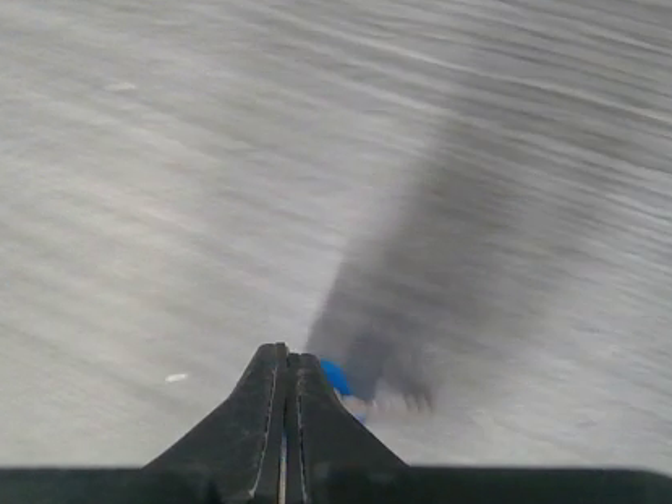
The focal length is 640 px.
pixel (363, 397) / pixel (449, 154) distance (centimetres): 7.3
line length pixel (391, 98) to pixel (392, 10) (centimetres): 2.1
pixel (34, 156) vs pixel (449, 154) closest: pixel (449, 154)
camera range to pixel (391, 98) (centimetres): 16.8
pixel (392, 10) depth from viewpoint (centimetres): 16.5
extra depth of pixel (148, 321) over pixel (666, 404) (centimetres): 3.1
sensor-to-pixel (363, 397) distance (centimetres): 18.5
